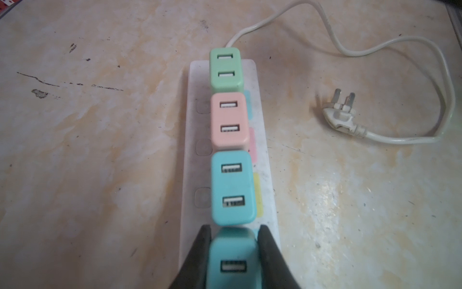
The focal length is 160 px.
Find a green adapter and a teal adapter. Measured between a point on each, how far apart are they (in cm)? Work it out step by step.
Green adapter: pixel (226, 70), depth ≈ 12.3 cm
Teal adapter: pixel (232, 187), depth ≈ 9.3 cm
Gap across the image ≈ 7.6 cm
Depth gap = 12.3 − 9.3 = 3.0 cm
Straight-line distance = √(gap across the image² + depth gap²) = √(7.6² + 3.0²) = 8.2 cm
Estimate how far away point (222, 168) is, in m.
0.099
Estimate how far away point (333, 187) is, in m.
0.171
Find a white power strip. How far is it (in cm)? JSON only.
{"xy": [197, 130], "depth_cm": 15.4}
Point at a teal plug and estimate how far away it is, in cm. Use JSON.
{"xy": [232, 250], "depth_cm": 7.8}
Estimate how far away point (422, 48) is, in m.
0.250
